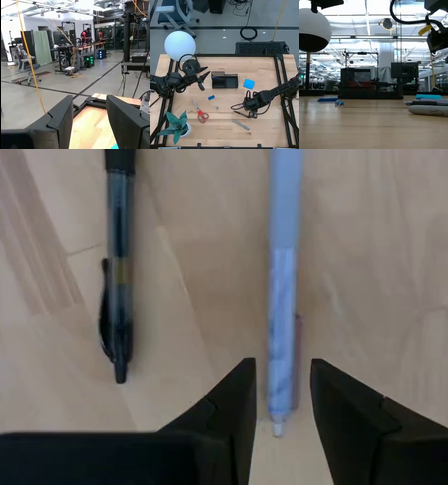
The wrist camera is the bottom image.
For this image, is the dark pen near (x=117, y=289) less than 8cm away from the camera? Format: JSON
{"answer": false}
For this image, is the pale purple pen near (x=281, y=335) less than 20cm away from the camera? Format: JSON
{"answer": true}
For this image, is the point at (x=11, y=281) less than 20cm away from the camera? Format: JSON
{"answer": true}
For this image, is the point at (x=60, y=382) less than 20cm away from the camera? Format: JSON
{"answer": true}
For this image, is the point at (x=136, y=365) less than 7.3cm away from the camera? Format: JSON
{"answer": false}
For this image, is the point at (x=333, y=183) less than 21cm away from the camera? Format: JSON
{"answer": true}
